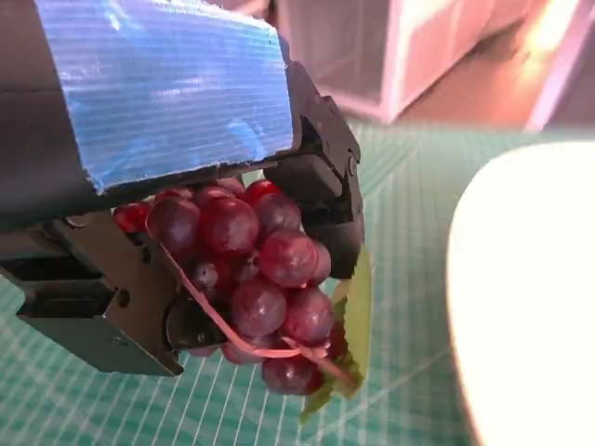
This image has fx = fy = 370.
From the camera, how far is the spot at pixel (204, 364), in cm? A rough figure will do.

19 centimetres

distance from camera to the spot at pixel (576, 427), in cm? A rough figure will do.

16 centimetres

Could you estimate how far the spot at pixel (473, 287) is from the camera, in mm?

154 millimetres

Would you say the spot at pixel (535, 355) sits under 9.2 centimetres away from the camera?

No

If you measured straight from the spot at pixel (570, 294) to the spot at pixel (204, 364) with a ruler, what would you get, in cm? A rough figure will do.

21 centimetres

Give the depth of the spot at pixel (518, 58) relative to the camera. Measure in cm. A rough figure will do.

227 centimetres

